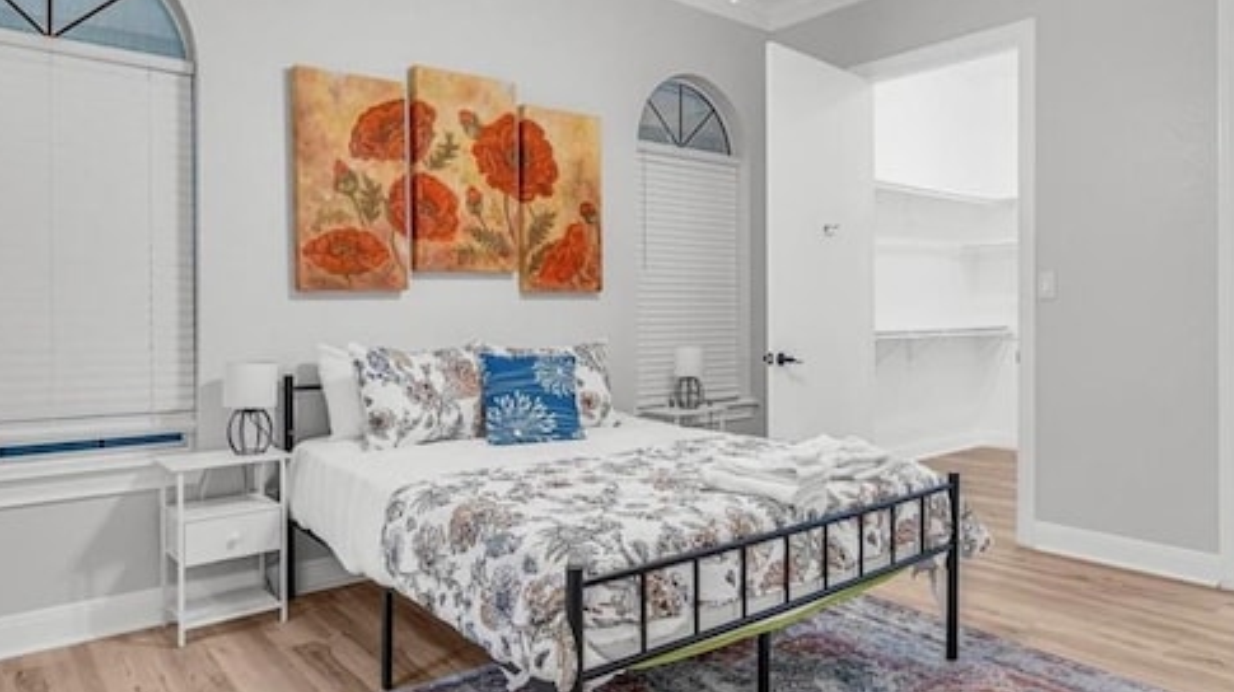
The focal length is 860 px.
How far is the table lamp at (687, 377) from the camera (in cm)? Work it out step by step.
Endpoints: (688, 345), (687, 409)
Real span ≈ 35.6 cm
Apparent span = √((688 - 687)² + (409 - 345)²) = 64 px
Depth = focal length · real span / apparent span = 860 · 35.6 / 64 = 478.4 cm
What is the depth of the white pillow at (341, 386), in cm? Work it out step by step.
Endpoints: (332, 344), (348, 439)
Real span ≈ 38.3 cm
Apparent span = √((348 - 332)² + (439 - 344)²) = 96 px
Depth = focal length · real span / apparent span = 860 · 38.3 / 96 = 343.1 cm
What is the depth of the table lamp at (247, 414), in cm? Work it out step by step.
Endpoints: (252, 362), (247, 455)
Real span ≈ 34.6 cm
Apparent span = √((252 - 247)² + (455 - 362)²) = 93 px
Depth = focal length · real span / apparent span = 860 · 34.6 / 93 = 320.0 cm
